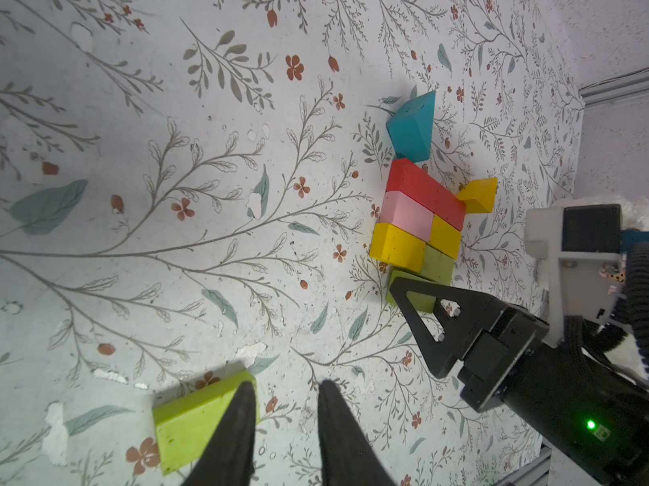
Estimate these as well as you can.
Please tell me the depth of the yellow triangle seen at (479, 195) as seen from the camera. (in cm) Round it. 30 centimetres
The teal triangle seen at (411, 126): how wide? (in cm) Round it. 4 centimetres
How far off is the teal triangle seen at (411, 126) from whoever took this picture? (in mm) 233 millimetres
